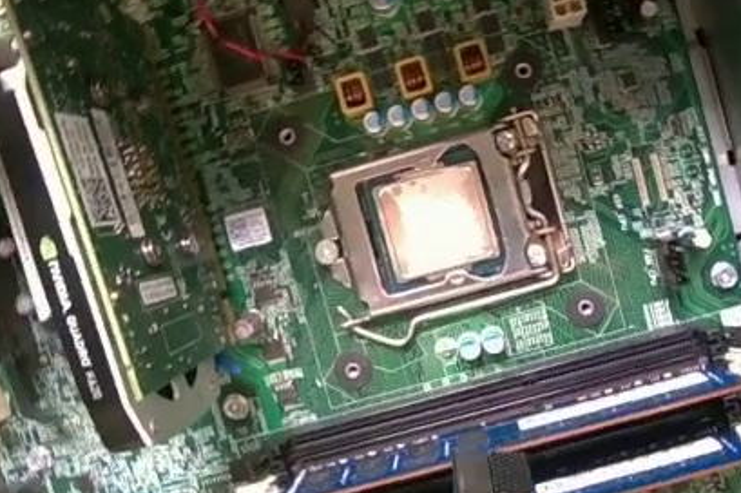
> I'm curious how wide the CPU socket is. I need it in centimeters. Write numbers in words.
five centimetres
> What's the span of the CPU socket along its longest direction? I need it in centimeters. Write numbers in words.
seven centimetres
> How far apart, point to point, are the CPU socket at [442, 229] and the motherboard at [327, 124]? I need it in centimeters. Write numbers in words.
five centimetres
